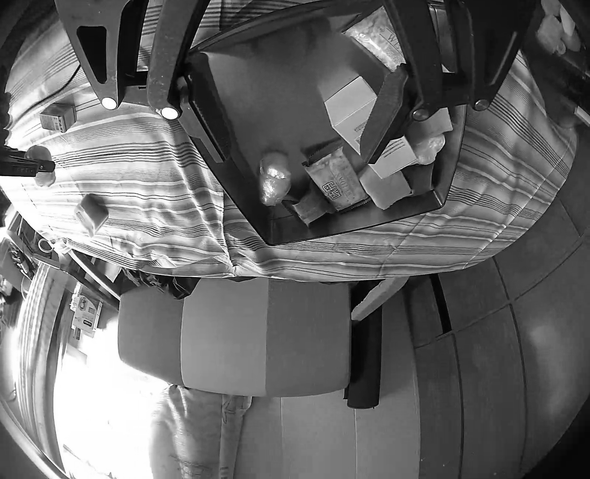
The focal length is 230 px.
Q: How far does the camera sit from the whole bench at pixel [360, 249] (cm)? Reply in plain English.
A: Estimated at 45.3 cm.
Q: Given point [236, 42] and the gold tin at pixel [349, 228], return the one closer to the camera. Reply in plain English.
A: Point [236, 42] is closer.
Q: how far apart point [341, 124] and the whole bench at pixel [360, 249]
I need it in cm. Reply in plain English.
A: Somewhere around 31.7 cm.
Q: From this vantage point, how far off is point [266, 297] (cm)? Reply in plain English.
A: Somewhere near 94.8 cm.
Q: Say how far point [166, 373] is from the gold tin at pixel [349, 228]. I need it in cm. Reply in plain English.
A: Around 103.7 cm.
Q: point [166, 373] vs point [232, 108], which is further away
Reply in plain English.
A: I think point [166, 373].
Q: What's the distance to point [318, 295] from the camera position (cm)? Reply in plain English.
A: Roughly 98.5 cm.
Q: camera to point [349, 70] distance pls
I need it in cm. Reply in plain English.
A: About 19.1 cm.
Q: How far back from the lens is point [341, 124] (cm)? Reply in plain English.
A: The camera is 18.6 cm from point [341, 124].
